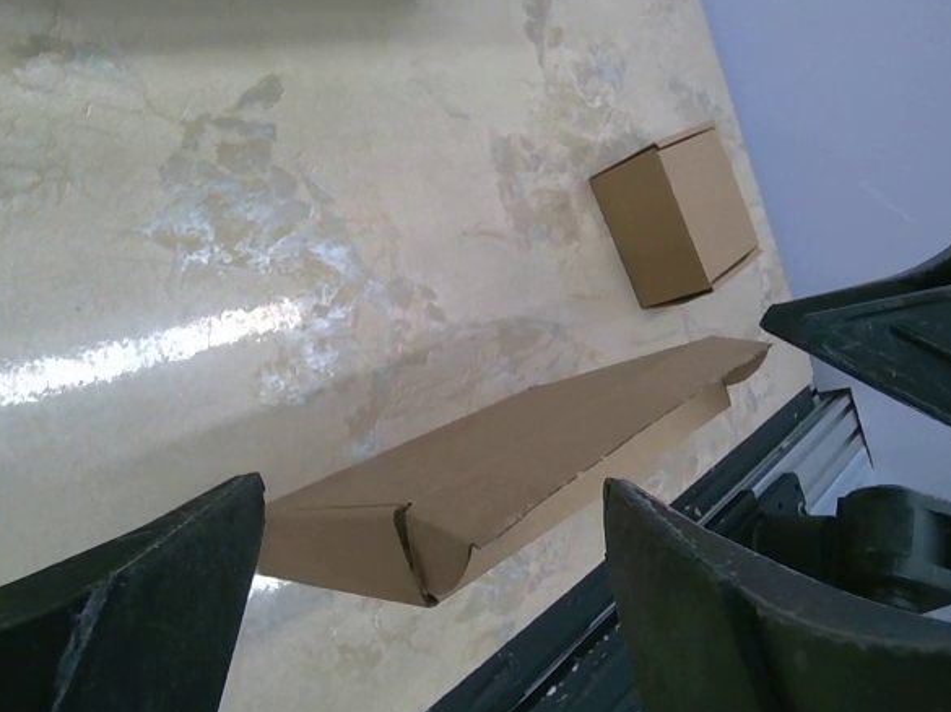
* **lateral correction for the plain brown corrugated-cardboard paper box at <402, 527>:** Left.
* **forward gap from the fingertips along the gripper's axis to the plain brown corrugated-cardboard paper box at <402, 527>:** 1.4 cm.
